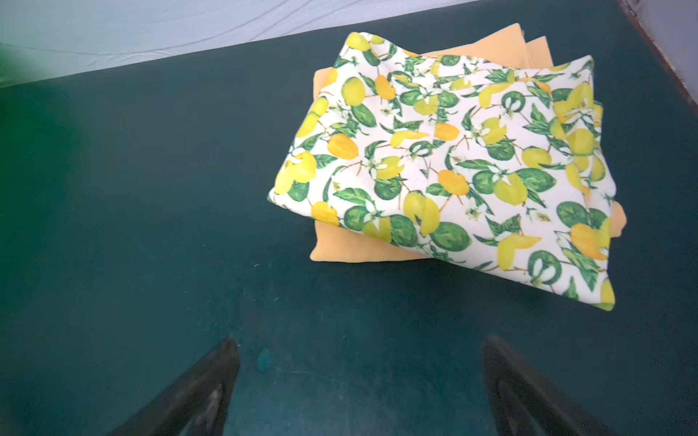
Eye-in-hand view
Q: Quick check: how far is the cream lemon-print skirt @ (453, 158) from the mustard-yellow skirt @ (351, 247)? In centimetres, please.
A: 10.5 cm
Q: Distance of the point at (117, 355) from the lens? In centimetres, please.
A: 21.5 cm
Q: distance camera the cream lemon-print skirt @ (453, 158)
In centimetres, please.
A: 19.1 cm
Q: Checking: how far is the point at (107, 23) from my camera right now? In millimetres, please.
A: 375 mm
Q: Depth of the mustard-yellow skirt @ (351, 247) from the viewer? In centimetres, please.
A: 20.7 cm
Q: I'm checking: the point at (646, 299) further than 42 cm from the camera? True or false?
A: False
